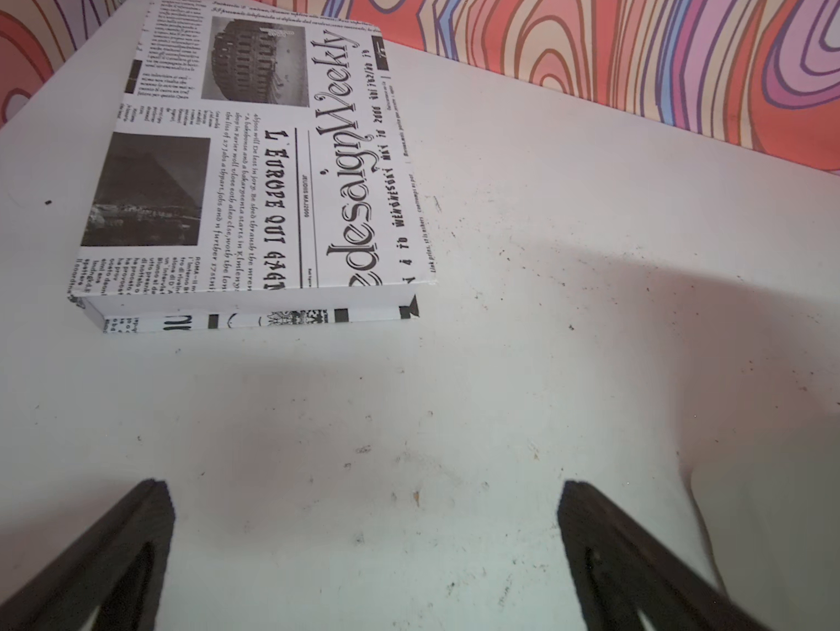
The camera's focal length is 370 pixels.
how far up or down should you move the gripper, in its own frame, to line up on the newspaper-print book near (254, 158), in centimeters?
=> 5.5 centimeters up
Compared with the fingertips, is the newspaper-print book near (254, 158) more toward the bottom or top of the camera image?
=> top
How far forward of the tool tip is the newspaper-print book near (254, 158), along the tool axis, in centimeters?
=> 17.5 centimeters
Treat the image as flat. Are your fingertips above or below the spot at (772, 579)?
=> above
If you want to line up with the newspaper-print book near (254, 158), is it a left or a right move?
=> left
